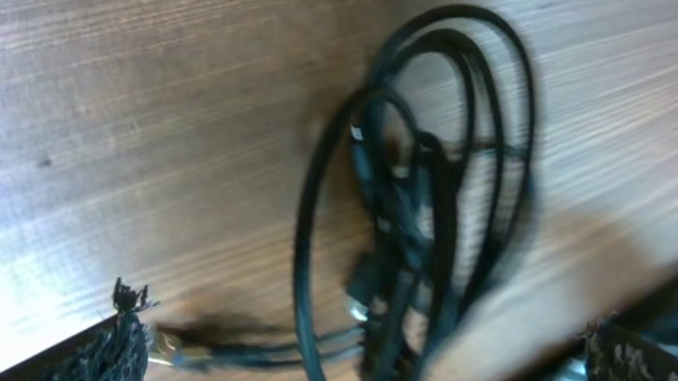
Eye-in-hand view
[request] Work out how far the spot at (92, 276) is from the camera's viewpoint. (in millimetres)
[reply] 199
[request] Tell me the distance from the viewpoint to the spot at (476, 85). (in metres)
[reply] 0.241
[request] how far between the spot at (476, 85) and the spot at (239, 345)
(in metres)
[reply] 0.183
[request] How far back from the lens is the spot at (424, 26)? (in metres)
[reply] 0.215
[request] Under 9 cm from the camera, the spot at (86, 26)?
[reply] No
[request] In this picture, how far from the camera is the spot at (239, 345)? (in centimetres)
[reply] 24.5
